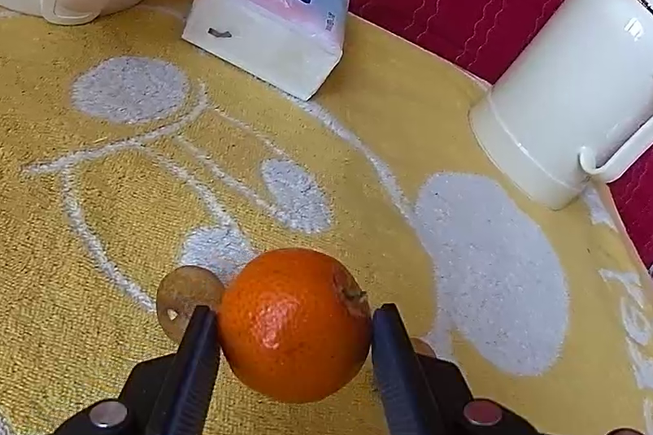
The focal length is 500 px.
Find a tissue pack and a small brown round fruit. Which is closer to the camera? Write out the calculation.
Tissue pack: pixel (275, 36), depth: about 28.1 cm
Small brown round fruit: pixel (185, 290), depth: about 16.2 cm
Compare the depths: 16.2 < 28.1
Closer: small brown round fruit
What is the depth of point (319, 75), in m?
0.294
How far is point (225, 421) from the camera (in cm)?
15.8
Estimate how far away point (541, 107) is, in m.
0.351
